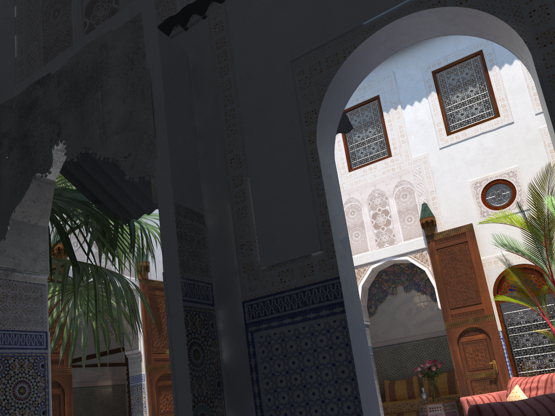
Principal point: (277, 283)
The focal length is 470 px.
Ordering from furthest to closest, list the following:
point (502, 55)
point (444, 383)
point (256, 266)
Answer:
point (444, 383), point (502, 55), point (256, 266)

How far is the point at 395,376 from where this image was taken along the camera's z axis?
27.6 feet

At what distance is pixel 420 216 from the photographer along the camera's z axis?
6143 millimetres

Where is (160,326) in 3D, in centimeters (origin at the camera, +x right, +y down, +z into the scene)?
(-154, 58, 627)

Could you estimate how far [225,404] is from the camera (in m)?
1.82

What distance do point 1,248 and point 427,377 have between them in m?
5.91

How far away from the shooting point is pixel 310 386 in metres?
1.64

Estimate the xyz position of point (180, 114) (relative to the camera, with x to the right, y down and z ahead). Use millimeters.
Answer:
(-412, -715, 2009)

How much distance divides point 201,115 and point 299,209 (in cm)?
71

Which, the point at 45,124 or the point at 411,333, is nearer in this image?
the point at 45,124

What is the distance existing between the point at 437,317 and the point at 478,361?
2636 mm

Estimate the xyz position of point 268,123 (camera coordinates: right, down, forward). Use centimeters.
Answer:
(-4, -63, 188)

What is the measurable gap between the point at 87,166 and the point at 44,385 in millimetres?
1375

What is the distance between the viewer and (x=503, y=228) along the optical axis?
5685mm

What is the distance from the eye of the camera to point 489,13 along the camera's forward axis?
1494 mm

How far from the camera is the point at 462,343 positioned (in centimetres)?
570

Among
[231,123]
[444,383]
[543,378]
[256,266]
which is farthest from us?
[444,383]

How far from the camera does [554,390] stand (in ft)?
13.5

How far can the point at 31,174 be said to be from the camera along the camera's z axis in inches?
86.0

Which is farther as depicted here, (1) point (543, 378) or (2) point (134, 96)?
(1) point (543, 378)

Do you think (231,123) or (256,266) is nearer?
(256,266)

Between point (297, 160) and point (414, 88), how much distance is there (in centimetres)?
549

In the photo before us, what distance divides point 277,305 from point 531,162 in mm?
5125
